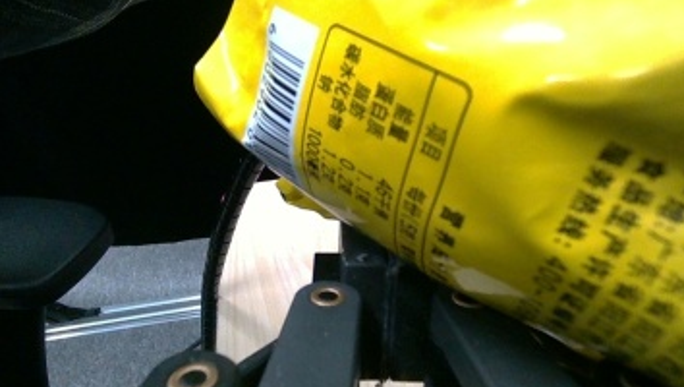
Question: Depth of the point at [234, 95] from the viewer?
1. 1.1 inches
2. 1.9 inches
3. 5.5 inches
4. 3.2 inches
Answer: 4

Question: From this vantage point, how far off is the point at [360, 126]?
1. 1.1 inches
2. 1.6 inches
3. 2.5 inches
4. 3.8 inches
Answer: 3

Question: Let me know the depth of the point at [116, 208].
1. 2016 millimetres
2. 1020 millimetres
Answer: 2

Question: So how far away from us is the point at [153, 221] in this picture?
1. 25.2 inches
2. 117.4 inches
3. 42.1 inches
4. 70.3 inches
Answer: 3

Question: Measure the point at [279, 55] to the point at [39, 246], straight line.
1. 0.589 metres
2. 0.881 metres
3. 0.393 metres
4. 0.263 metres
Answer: 4

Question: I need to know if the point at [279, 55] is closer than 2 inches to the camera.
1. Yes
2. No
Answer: 2

